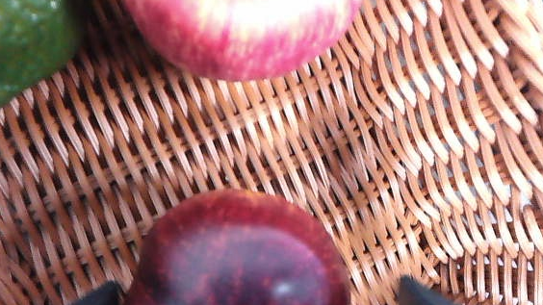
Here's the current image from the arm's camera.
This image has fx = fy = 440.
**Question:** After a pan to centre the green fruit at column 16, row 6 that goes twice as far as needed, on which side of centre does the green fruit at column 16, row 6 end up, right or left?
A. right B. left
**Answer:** A. right

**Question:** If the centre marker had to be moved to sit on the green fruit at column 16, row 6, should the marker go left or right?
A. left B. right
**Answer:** A. left

